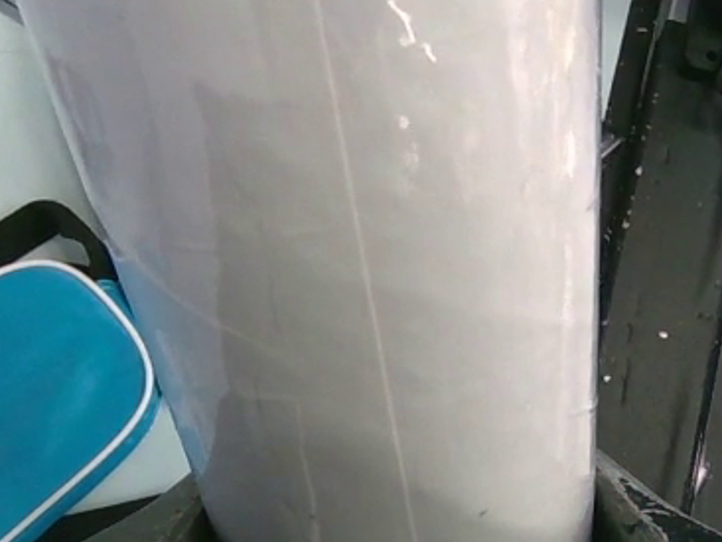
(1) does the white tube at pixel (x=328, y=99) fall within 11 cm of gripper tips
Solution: Yes
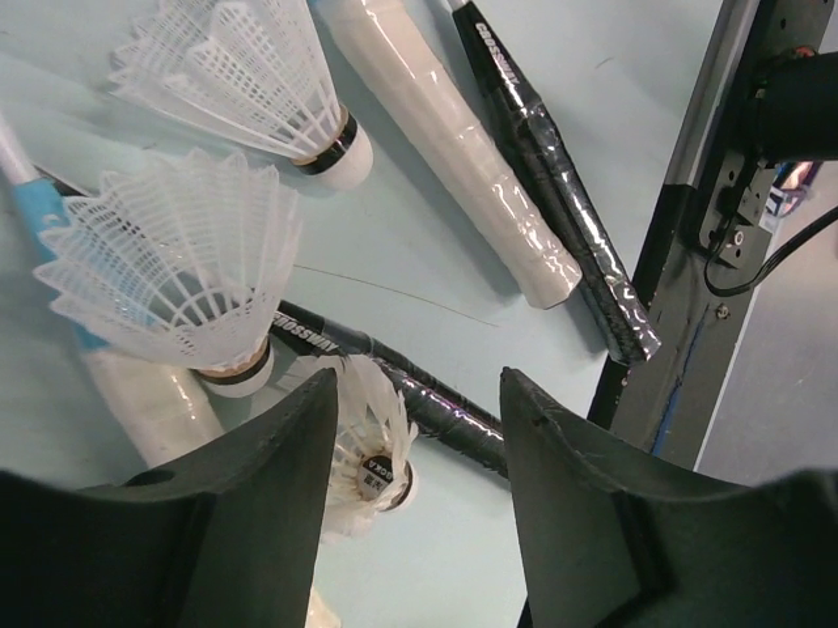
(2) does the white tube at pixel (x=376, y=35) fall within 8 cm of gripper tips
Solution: No
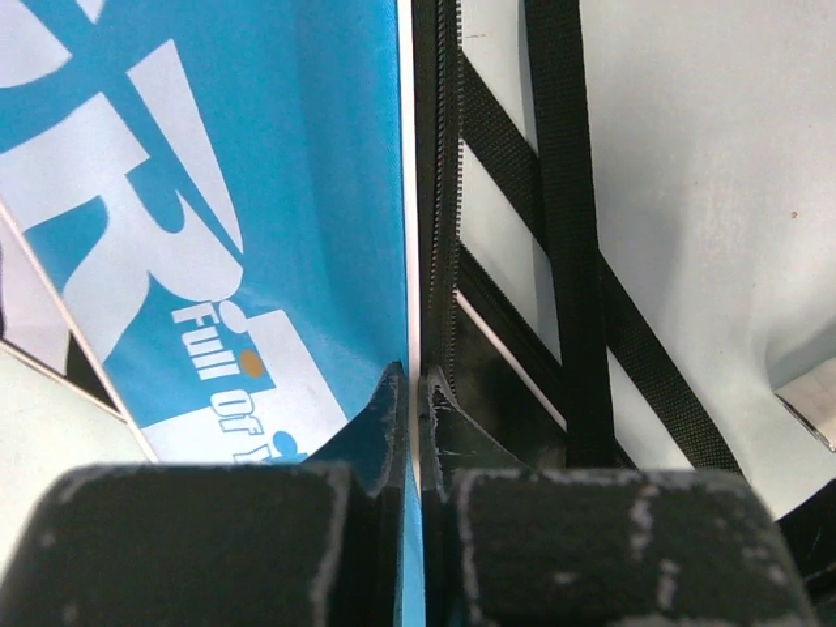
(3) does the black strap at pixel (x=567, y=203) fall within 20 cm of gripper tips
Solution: Yes
